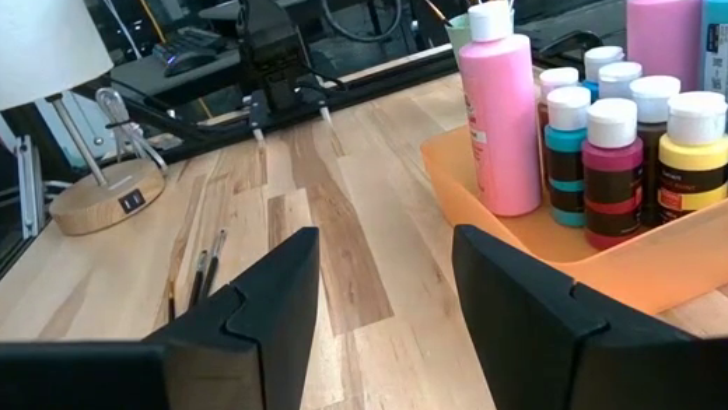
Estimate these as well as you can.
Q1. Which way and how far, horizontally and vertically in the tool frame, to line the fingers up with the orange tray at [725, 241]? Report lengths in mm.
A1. Go 188 mm to the right and 66 mm down.

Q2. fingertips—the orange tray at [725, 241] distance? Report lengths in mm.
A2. That's about 229 mm.

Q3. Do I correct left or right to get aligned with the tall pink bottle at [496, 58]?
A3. I'm going with right.

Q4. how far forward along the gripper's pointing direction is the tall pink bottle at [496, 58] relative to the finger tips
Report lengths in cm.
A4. The tall pink bottle at [496, 58]: 21.6 cm.

